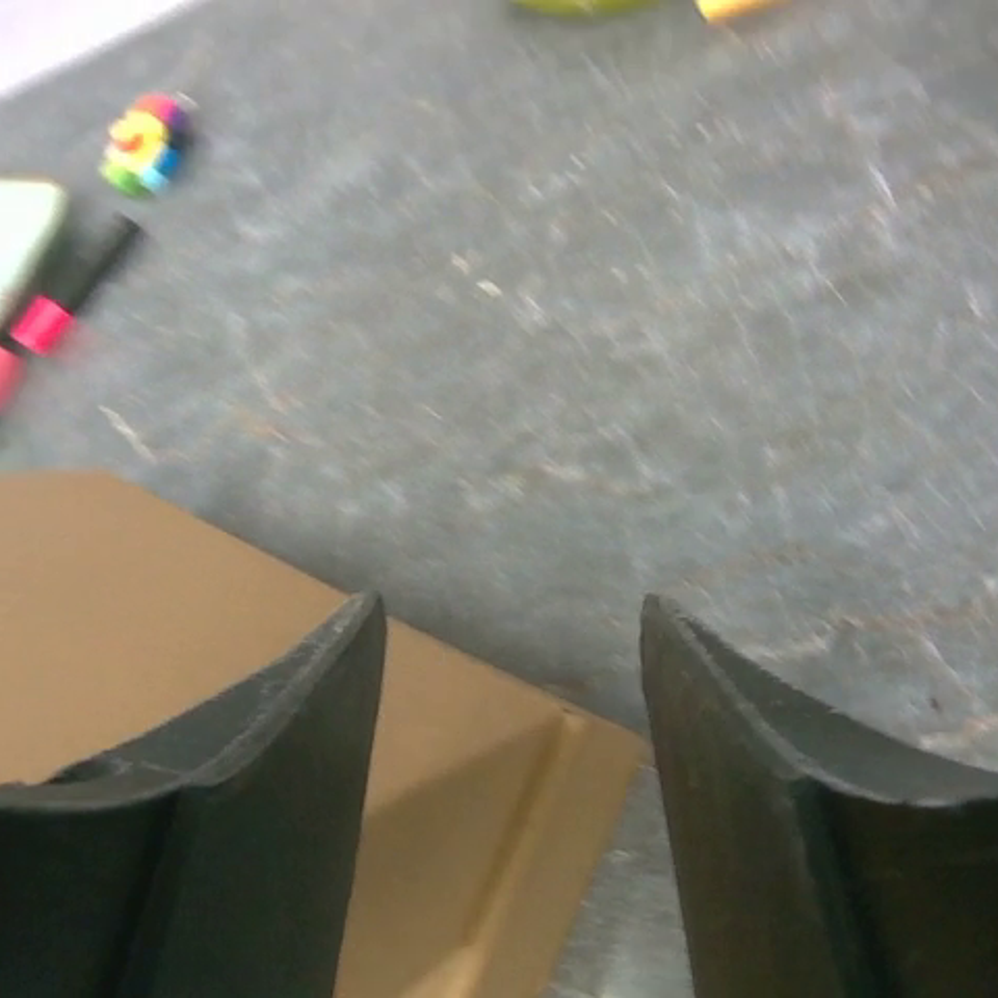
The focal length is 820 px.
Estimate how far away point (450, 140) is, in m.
0.430
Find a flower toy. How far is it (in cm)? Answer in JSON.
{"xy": [148, 140], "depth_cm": 53.8}
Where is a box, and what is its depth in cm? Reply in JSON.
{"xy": [48, 614], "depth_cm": 22.8}
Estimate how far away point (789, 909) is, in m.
0.071
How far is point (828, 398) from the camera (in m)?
0.287
